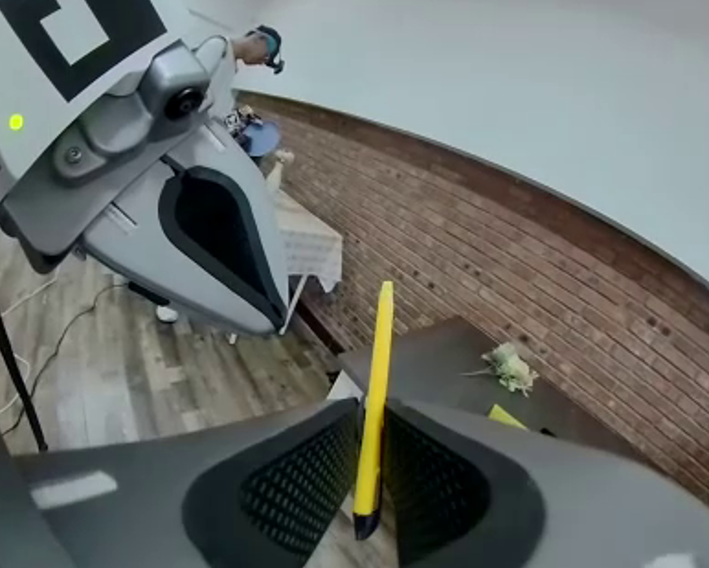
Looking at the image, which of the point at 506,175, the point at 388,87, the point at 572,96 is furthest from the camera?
the point at 388,87

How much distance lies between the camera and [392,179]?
59.68 inches

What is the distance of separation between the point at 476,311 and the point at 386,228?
679 mm

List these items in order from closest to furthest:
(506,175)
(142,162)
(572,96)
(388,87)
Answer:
(142,162), (572,96), (506,175), (388,87)

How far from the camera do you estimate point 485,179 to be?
115.5cm

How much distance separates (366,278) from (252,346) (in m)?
0.781

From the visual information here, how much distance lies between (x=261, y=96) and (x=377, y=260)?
8.019 feet

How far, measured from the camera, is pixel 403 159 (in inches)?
57.42

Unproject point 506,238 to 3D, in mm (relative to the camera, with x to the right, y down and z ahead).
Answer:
(669, -200, 1113)

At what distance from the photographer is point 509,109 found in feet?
3.028

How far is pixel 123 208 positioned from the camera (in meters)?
0.091

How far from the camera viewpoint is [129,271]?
9.4 cm

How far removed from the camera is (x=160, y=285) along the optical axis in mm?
103

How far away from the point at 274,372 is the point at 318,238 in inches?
30.54

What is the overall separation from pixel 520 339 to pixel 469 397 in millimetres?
536

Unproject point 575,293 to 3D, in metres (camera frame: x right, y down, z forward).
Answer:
(0.884, 0.048, 0.923)

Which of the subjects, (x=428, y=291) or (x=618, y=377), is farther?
(x=428, y=291)

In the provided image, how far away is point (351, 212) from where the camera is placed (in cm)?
173.2

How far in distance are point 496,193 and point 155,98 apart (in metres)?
1.316

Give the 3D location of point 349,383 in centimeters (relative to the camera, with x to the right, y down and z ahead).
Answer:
(-1.3, 24.6, 67.3)

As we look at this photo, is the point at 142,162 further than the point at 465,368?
No

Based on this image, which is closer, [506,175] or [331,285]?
[506,175]

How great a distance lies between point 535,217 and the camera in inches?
40.13
